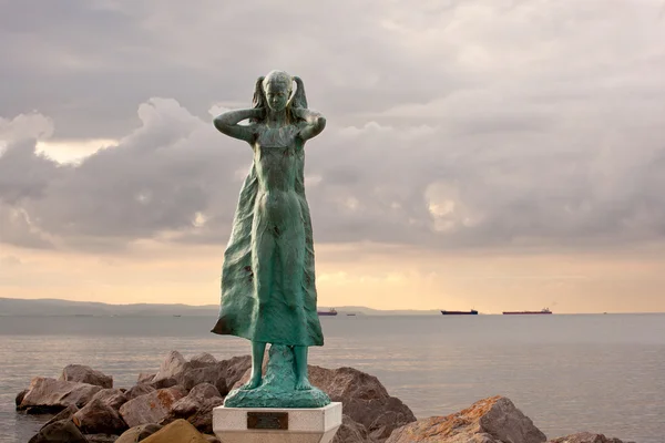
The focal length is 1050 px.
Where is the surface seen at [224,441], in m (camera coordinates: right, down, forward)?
(-1.18, 2.39, 11.41)

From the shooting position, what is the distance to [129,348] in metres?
78.2

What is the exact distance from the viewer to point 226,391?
27.4 metres

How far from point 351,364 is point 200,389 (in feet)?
109

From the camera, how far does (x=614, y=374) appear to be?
51.8 metres

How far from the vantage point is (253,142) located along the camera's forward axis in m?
12.0

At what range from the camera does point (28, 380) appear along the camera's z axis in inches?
1761

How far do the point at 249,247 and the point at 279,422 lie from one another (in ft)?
6.72

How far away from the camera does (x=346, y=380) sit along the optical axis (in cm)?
2102

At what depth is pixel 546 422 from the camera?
3269cm

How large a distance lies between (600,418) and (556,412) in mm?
1786

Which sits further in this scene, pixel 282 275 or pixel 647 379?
pixel 647 379

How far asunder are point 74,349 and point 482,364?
33.5 m

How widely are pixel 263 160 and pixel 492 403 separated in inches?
248

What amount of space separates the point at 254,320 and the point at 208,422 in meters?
9.72

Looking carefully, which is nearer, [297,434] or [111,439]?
[297,434]

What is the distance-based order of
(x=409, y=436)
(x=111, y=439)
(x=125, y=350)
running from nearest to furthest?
(x=409, y=436) → (x=111, y=439) → (x=125, y=350)

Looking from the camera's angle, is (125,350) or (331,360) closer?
(331,360)

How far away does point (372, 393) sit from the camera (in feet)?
69.7

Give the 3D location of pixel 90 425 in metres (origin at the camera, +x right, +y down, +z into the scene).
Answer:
(-5.27, 4.45, 22.84)

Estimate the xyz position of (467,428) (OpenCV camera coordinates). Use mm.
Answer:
(1950, 2993, 15188)

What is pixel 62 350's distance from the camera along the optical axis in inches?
2997

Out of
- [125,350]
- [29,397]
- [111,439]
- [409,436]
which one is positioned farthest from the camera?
[125,350]
